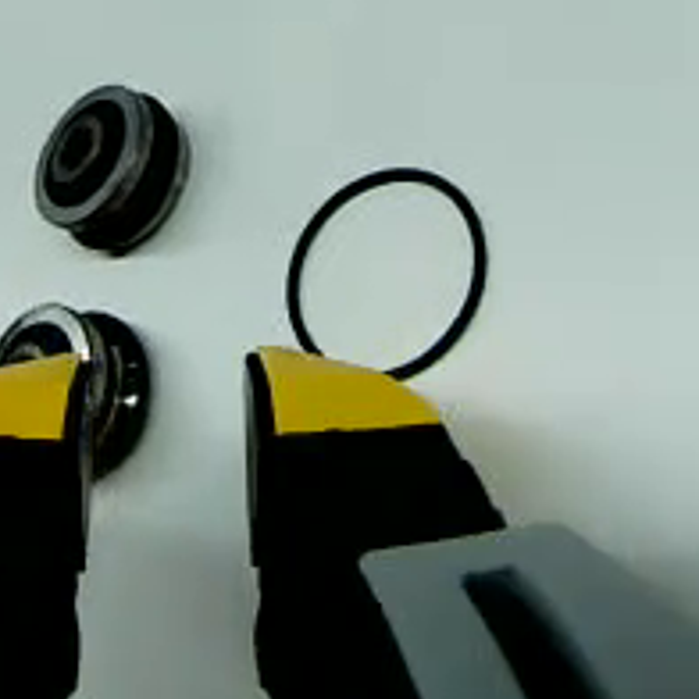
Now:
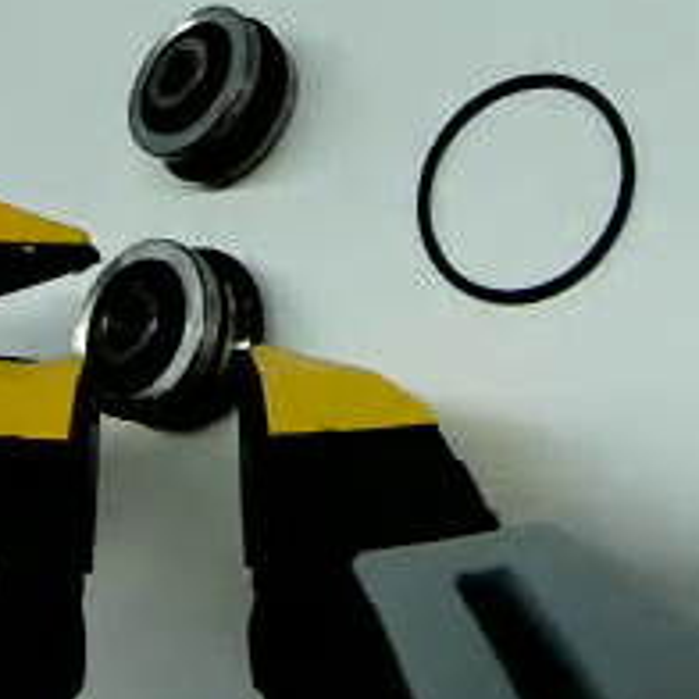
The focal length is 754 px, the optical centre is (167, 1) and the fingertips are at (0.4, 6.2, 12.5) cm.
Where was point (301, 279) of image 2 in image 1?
[183, 344]
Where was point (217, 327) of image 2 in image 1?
[103, 387]
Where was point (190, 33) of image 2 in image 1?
[88, 111]
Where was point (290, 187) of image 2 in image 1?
[177, 258]
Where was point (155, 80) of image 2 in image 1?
[56, 155]
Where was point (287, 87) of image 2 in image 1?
[178, 164]
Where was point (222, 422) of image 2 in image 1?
[111, 472]
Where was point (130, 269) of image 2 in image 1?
[27, 331]
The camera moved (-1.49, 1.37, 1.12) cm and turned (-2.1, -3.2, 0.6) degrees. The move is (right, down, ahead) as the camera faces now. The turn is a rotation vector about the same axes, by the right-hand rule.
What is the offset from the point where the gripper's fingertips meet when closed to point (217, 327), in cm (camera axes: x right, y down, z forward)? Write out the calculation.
In image 1: (103, 387)
Lens distortion: too large to triangulate
Depth ≈ 13.9 cm
Right of the camera ≈ 1.0 cm
Down from the camera ≈ 6.5 cm
From the fingertips = (right, down, depth) - fingertips = (1.0, 6.5, 13.9) - (0.4, 6.2, 12.5) = (0.6, 0.3, 1.4) cm
Between the fingers? maybe
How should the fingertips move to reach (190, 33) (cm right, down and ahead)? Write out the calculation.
In image 1: (88, 111)
Lens distortion: small
With the camera's turn undone = (88, 111) rotated by (2.1, 3.2, -0.6) degrees = (132, 83)
Shift in x = 132 - 190 = -58 px
Pixels from centre = 132 - 167 = -35 px
Depth = (focal length * move right - pixels from centre * move ahead) / shift = (754 * (-1.49) - (-35) * 1.12) / (-58) = (-1123.46 - (-39.2)) / (-58) = -1084.26 / (-58) = 18.7 cm
Right of the camera = (x - centre x) * depth / focal length = (190 - 167) * 18.7 / 754 = 0.6 cm
Down from the camera = (y - centre y) * depth / focal length = (33 - 1) * 18.7 / 754 = 0.8 cm
From the fingertips = (right, down, depth) - fingertips = (0.6, 0.8, 18.7) - (0.4, 6.2, 12.5) = (0.2, -5.4, 6.2) cm
Between the fingers? no
